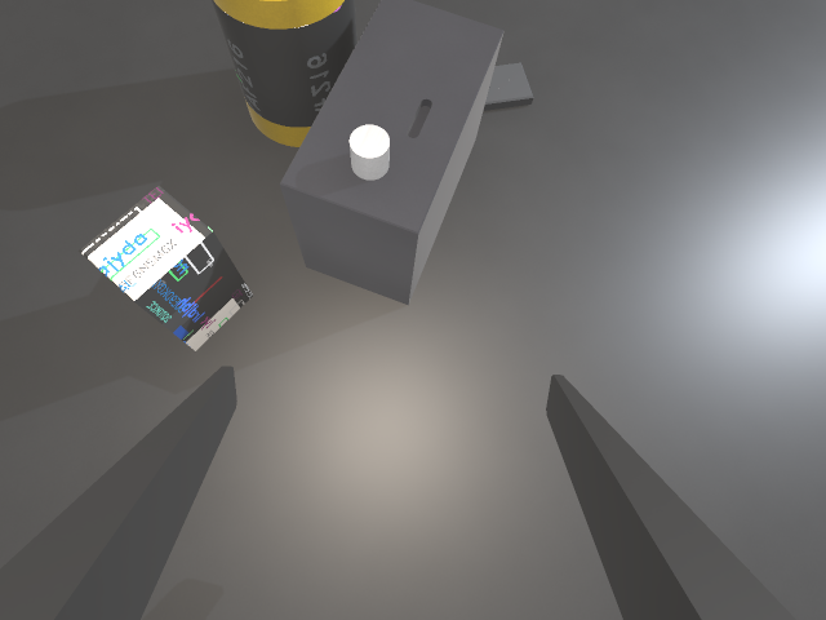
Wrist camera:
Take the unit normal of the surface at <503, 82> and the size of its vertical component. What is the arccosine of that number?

0 degrees

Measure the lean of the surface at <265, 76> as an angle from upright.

0 degrees

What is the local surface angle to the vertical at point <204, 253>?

0 degrees

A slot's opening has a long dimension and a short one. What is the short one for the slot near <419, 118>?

0.004 meters

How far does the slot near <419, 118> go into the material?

0.004 meters

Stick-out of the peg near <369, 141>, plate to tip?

0.012 meters

